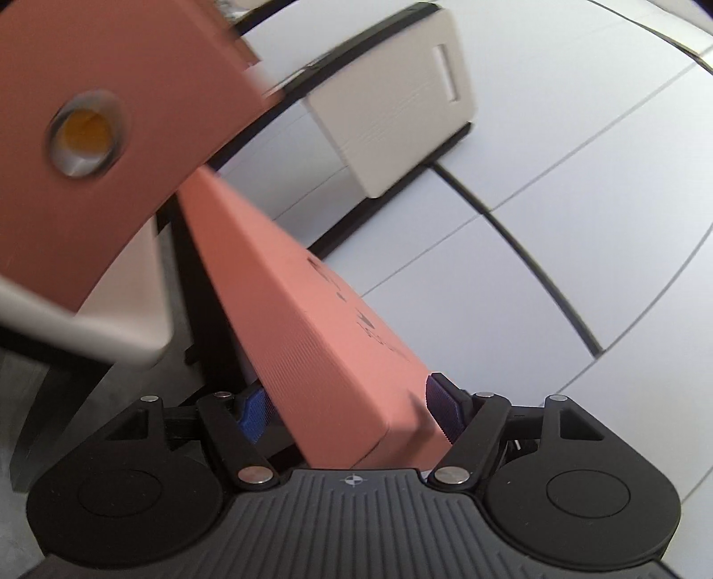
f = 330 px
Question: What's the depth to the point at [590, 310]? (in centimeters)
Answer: The camera is 50.3 centimeters from the point at [590, 310].

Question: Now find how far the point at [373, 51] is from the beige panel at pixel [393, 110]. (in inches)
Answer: Straight line: 5.1 inches.

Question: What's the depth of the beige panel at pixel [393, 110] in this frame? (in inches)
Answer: Around 21.2 inches.

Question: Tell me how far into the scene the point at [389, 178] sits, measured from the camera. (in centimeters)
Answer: Roughly 66.2 centimeters.

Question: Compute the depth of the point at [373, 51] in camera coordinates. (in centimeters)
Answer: The depth is 42.3 centimeters.

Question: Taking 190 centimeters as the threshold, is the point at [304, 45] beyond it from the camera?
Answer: no

